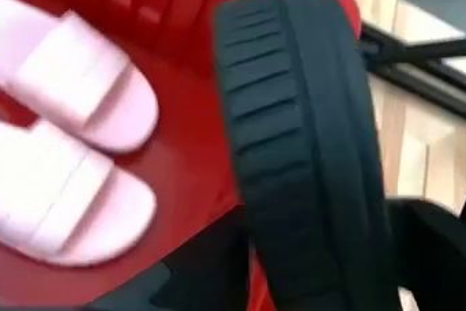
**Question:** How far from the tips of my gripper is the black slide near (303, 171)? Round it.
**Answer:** roughly 0.04 metres

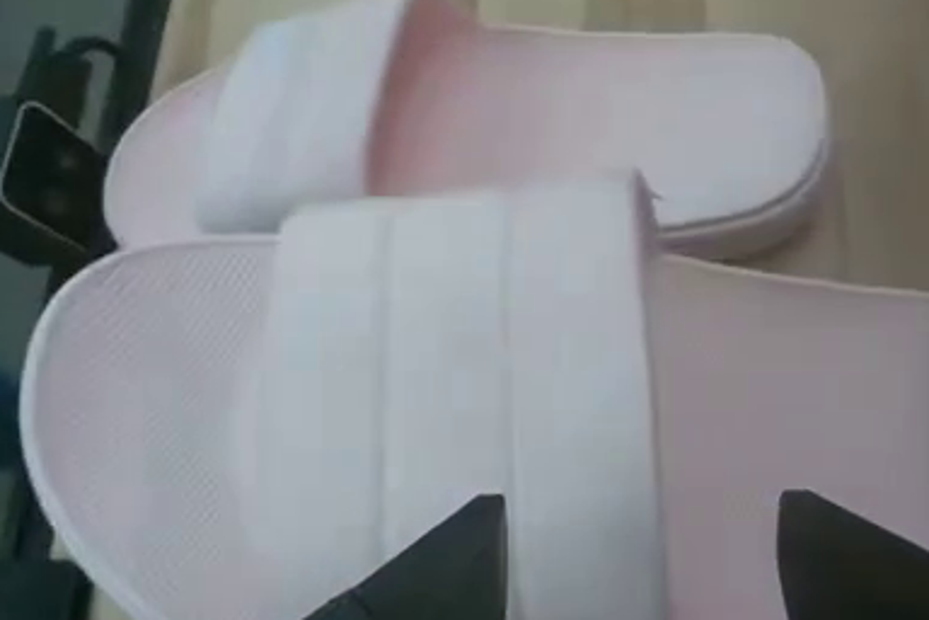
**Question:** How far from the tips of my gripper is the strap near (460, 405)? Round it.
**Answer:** roughly 0.05 metres

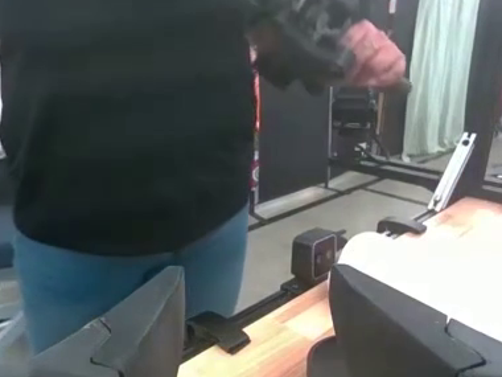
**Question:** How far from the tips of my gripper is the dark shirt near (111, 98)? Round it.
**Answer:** roughly 0.39 metres

